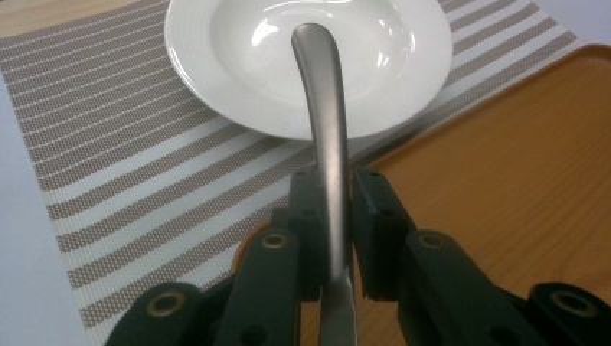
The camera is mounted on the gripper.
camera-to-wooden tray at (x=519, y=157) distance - 22.8 centimeters
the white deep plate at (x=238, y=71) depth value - 23.1 centimeters
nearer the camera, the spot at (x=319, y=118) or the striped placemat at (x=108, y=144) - the spot at (x=319, y=118)
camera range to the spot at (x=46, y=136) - 21.1 centimeters
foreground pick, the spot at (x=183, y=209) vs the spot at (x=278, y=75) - the spot at (x=183, y=209)
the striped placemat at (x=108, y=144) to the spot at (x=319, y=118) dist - 17.9 centimeters
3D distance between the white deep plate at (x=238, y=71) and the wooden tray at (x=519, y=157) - 21.7 centimeters
